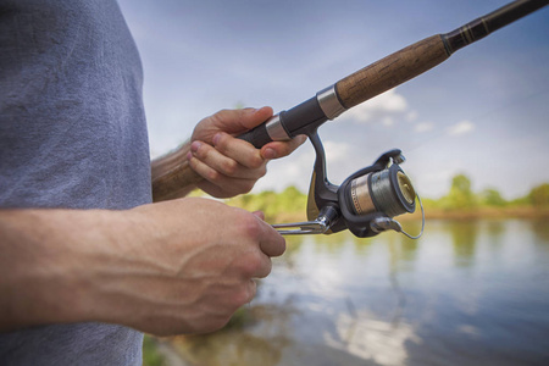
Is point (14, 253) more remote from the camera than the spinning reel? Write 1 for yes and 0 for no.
0
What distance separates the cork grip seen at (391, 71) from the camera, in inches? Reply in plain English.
The cork grip seen at (391, 71) sits about 12.7 inches away.
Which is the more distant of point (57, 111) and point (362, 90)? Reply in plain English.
Point (362, 90) is the farther one.
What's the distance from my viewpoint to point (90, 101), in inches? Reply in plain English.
Looks like 11.8 inches.
